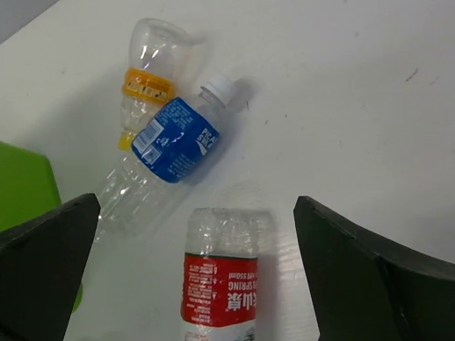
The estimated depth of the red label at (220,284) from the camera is 26.2 centimetres.
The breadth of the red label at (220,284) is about 5.9 centimetres.
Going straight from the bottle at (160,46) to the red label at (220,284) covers 26.6 centimetres.
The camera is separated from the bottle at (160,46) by 39.0 centimetres.
